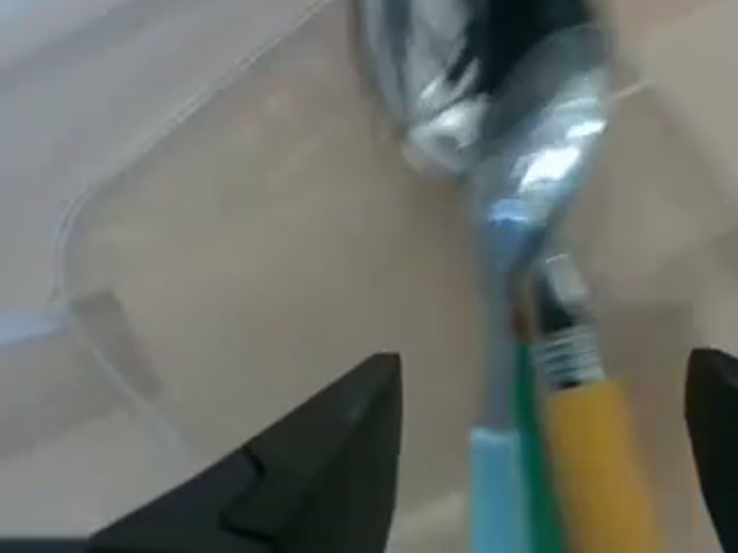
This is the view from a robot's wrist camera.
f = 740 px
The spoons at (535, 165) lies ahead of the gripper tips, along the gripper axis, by 2 cm.
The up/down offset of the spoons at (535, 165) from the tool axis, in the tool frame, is 3 cm up.
